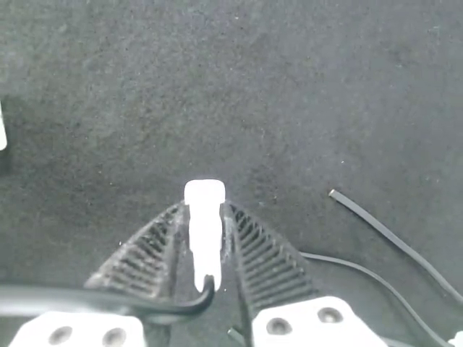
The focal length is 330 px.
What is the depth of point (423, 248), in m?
0.20
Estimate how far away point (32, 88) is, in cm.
17.0
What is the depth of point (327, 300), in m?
0.08
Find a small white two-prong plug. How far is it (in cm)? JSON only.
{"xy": [205, 230], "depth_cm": 12.7}
